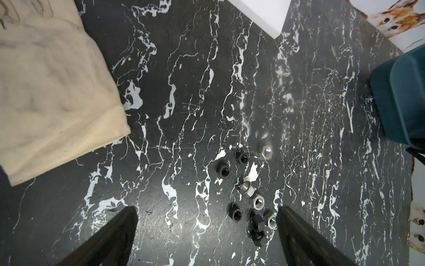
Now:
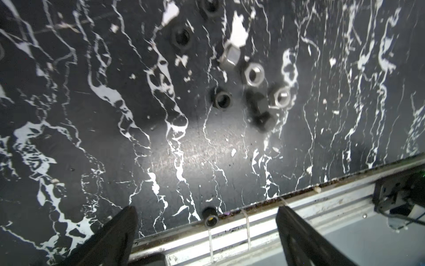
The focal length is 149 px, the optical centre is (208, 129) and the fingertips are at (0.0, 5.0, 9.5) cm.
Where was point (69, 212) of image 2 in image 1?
out of view
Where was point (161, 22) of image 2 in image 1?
[215, 158]
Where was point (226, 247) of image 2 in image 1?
out of view
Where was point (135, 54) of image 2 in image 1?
[194, 171]
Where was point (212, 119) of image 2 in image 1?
[225, 224]
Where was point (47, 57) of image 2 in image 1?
[147, 161]
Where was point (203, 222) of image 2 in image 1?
out of view
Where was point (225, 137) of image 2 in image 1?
[230, 241]
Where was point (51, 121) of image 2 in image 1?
[126, 200]
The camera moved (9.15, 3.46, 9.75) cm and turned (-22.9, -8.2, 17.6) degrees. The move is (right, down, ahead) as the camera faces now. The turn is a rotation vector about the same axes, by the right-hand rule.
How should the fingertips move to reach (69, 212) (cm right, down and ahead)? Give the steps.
Match in image 1: out of view, so can't triangulate
Estimated depth ~ 16.7 cm
Right of the camera ~ -15.6 cm
Down from the camera ~ 8.7 cm
Offset = (right, down, depth) - fingertips = (-15.6, 8.7, 16.7) - (0.0, 5.0, 9.5) = (-15.6, 3.7, 7.2) cm
If I closed now, would that point be between the fingertips? no
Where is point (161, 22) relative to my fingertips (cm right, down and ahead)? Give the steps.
Match in image 1: (215, 158)
Lens distortion: small
With the camera's turn undone = (215, 158) rotated by (22.9, 8.2, -17.6) degrees = (236, 91)
Disparity in x = 236 - 161 = 75 px
Pixels from centre = 236 - 208 = 28 px
Depth = (focal length * move right - pixels from centre * move ahead) / disparity = (149 * 9.15 - 28 * 9.75) / 75 = (1363.35 - 273) / 75 = 1090.35 / 75 = 14.5 cm
Right of the camera ~ -4.5 cm
Down from the camera ~ -9.9 cm
Offset = (right, down, depth) - fingertips = (-4.5, -9.9, 14.5) - (0.0, 5.0, 9.5) = (-4.5, -14.9, 5.0) cm
If I closed now, would that point be between the fingertips? no
